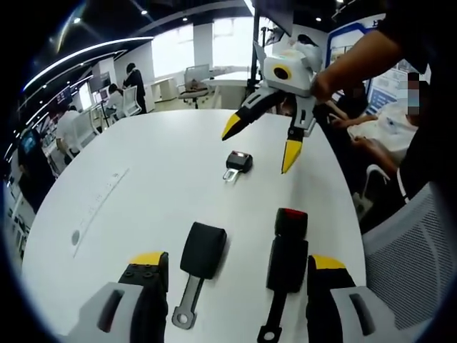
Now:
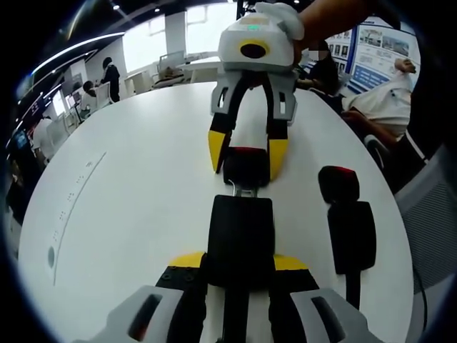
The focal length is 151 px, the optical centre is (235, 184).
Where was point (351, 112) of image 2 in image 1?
[358, 140]
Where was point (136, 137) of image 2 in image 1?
[154, 161]
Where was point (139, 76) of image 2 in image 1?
[166, 82]
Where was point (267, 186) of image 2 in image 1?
hidden
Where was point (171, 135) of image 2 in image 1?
[180, 165]
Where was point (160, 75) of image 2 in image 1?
[185, 86]
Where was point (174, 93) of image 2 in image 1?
[190, 120]
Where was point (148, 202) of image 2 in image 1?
[157, 215]
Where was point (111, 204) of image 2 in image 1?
[133, 211]
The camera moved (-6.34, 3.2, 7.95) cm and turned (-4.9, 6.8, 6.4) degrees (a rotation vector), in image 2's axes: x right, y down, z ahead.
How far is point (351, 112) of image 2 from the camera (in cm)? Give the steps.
In image 1: (358, 140)
Lens distortion: too large to triangulate
Depth by eye ≈ 60.0 cm
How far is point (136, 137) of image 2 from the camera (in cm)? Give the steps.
In image 1: (154, 161)
Lens distortion: too large to triangulate
Depth by eye ≈ 25.0 cm
